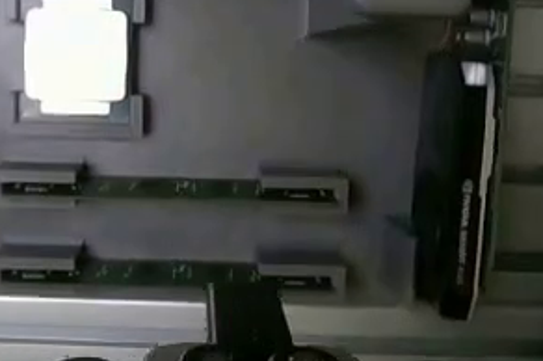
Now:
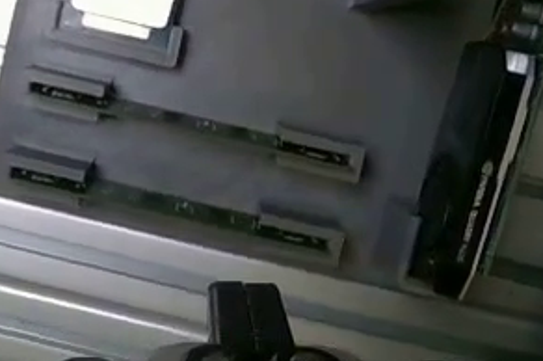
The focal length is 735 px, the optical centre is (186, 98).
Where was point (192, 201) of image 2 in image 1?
[189, 262]
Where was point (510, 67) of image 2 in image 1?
[469, 80]
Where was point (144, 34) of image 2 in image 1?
[104, 109]
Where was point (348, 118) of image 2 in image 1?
[326, 147]
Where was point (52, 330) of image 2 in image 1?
out of view
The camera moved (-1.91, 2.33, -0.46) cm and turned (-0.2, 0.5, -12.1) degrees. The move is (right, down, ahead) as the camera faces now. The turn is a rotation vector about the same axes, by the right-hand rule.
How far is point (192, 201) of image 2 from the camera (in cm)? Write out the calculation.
In image 1: (189, 262)
Lens distortion: small
Corrected for the turn = (189, 262) rotated by (0.2, -0.5, 12.1) degrees = (148, 256)
Disparity in y = 256 − 201 = 55 px
Pixels from centre = 256 − 98 = 158 px
Depth = (focal length × move down − pixels from centre × move ahead) ÷ disparity = (735 × 2.33 − 158 × (-0.46)) ÷ 55 = (1712.55 − (-72.68)) ÷ 55 = 1785.23 ÷ 55 = 32.5 cm
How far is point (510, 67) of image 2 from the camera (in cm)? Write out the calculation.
In image 1: (469, 80)
Lens distortion: small
Corrected for the turn = (469, 80) rotated by (0.2, -0.5, 12.1) degrees = (459, 136)
Disparity in y = 136 − 67 = 69 px
Pixels from centre = 136 − 98 = 38 px
Depth = (focal length × move down − pixels from centre × move ahead) ÷ disparity = (735 × 2.33 − 38 × (-0.46)) ÷ 69 = (1712.55 − (-17.48)) ÷ 69 = 1730.03 ÷ 69 = 25.1 cm
